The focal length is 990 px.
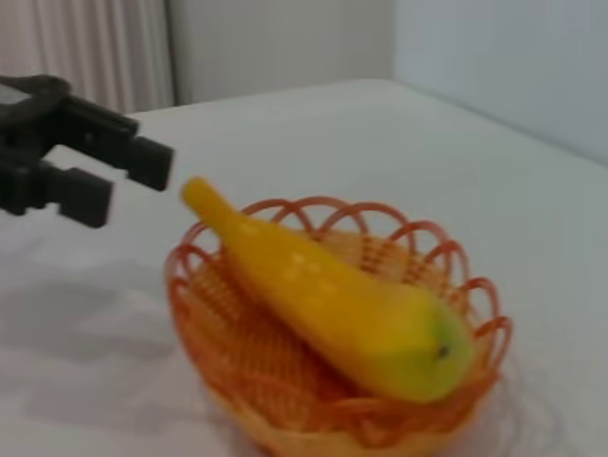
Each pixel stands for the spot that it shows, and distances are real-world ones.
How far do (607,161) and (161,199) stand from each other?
28.3cm

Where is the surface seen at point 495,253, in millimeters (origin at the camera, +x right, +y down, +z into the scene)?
(99, 13, 514)

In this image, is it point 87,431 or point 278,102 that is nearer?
point 87,431

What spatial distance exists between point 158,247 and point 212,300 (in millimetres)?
126

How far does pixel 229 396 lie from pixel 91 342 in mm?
132

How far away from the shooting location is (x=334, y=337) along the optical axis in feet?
1.121

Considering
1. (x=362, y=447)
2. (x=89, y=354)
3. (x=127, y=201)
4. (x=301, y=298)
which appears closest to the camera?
(x=362, y=447)

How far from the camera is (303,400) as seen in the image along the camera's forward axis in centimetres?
31.1

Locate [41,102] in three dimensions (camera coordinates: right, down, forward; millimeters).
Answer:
(-103, -50, 394)

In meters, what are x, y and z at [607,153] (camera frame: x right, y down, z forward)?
(0.194, -0.048, 0.633)

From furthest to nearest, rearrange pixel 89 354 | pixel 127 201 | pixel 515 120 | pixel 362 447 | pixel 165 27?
pixel 165 27, pixel 515 120, pixel 127 201, pixel 89 354, pixel 362 447

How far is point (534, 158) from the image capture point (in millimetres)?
651

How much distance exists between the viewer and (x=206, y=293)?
1.369 feet

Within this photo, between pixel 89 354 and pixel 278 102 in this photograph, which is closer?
pixel 89 354

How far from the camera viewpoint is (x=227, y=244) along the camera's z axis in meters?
0.412

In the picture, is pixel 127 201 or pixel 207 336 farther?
pixel 127 201

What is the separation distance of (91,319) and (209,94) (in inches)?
41.79

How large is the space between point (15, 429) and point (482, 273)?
23.0 cm

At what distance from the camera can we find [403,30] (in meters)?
0.833

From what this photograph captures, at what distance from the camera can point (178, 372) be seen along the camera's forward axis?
416mm

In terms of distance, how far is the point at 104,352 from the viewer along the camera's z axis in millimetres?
434

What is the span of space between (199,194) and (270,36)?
83.9 centimetres

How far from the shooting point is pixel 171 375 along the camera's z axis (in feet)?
1.359
